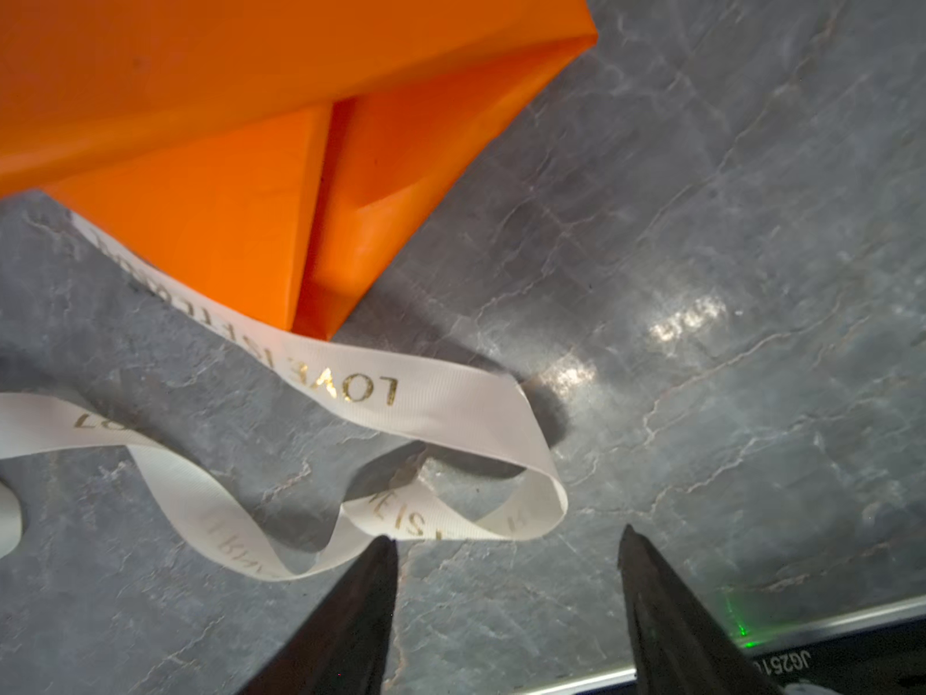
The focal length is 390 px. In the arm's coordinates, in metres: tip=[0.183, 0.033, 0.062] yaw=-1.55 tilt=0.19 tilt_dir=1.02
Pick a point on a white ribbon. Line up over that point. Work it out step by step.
White ribbon: pixel (447, 403)
Spot straight below the gripper: (526, 426)
Offset right in the image ≈ -0.026 m
Offset up in the image ≈ 0.016 m
Image right, in the arm's axes = (cos(yaw), sin(yaw)) = (cos(-1.55), sin(-1.55)) = (0.021, -1.000)
Image up, in the arm's axes = (-sin(yaw), cos(yaw)) = (1.000, 0.021)
Move = offset right * image right + offset up * image up = -0.026 * (0.021, -1.000) + 0.016 * (1.000, 0.021) = (0.015, 0.026) m
Target = tip + move = (0.183, 0.033) + (0.015, 0.026) = (0.198, 0.059) m
Length of the move = sqrt(0.015^2 + 0.026^2) = 0.030 m
Lined up already (within 0.02 m)? 0.030 >= 0.02, so no
